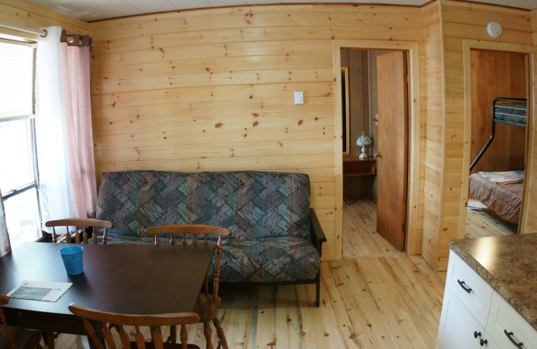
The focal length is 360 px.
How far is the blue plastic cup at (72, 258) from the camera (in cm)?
185.5
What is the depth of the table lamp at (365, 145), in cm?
503.9
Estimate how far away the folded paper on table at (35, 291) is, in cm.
172.5
